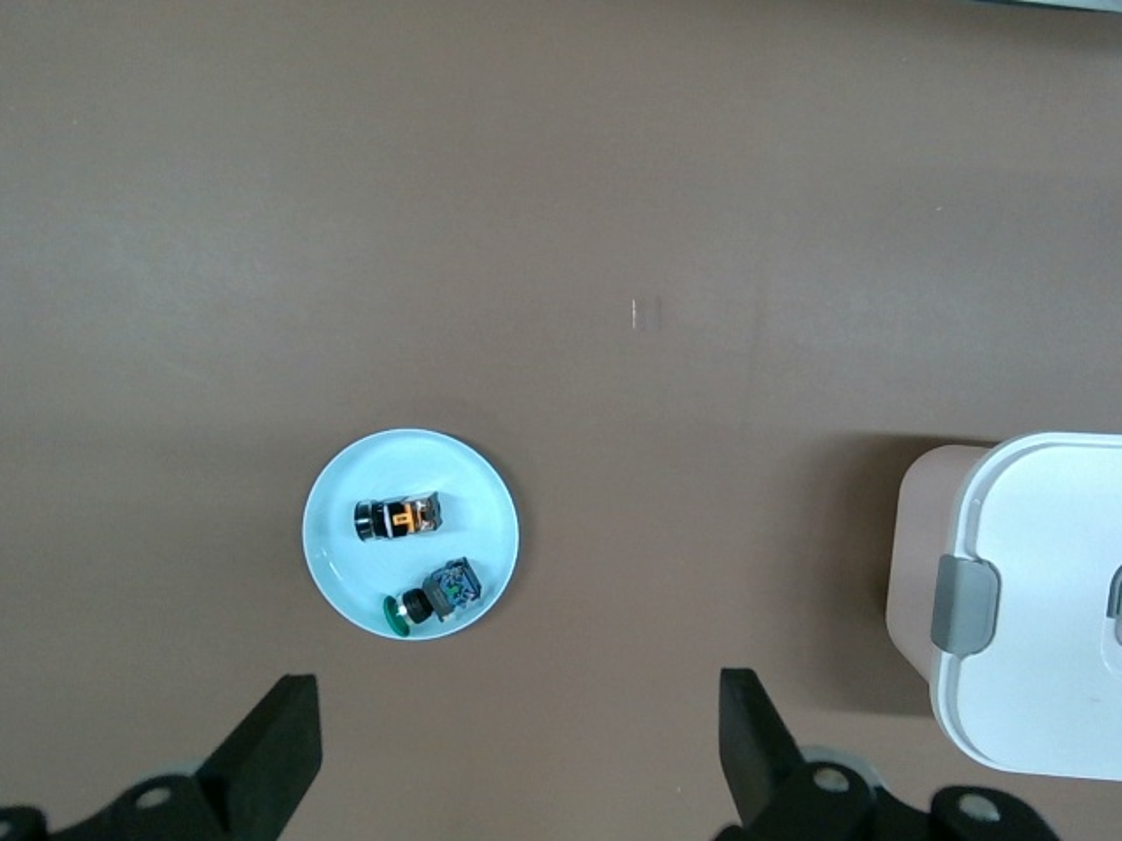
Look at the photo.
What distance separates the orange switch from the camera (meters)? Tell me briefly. Maybe 0.566 m.
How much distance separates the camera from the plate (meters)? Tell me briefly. The depth is 0.599 m.
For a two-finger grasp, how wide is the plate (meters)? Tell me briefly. 0.189 m
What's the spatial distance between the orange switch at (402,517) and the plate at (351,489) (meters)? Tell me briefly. That's roughly 0.066 m.
